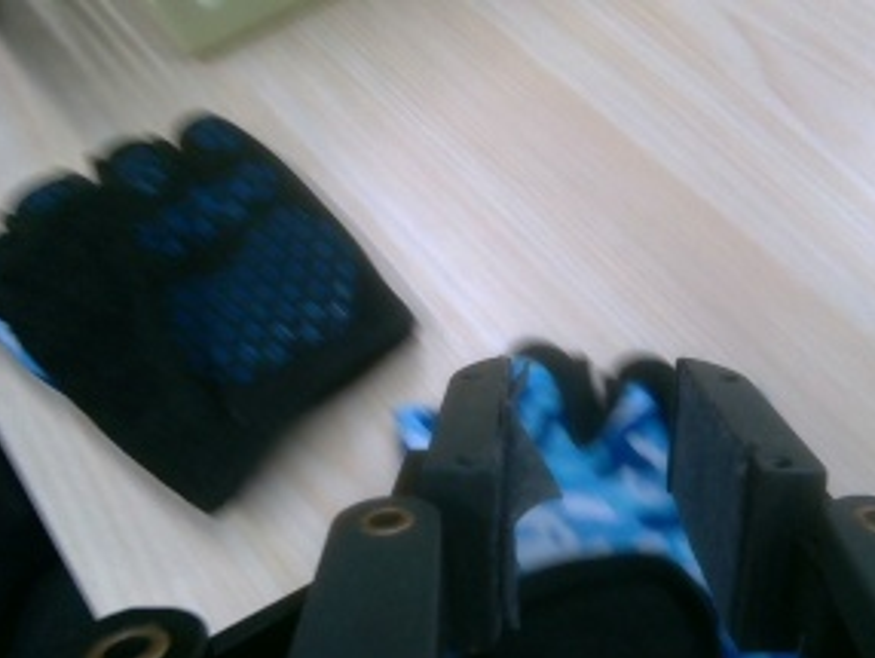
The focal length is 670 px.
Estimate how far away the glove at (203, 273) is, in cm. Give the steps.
Actual span ≈ 8.1 cm
Edge pixels: (71, 395), (300, 184)
Apparent span = √((300 − 71)² + (395 − 184)²) = 311 px
Distance from the camera = focal length × actual span / apparent span = 670 × 8.1 / 311 = 17.5 cm
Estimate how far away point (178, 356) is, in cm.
16.2
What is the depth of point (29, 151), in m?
0.207
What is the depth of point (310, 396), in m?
0.159
